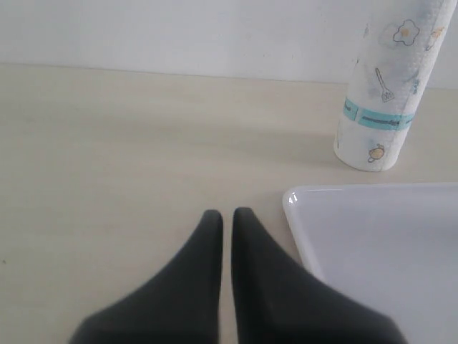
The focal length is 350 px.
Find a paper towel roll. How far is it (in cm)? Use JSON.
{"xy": [386, 86], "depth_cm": 39.0}
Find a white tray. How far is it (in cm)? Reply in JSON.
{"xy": [386, 244], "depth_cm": 33.3}
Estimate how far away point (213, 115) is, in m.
0.533
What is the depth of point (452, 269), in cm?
31.4
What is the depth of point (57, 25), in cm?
61.1
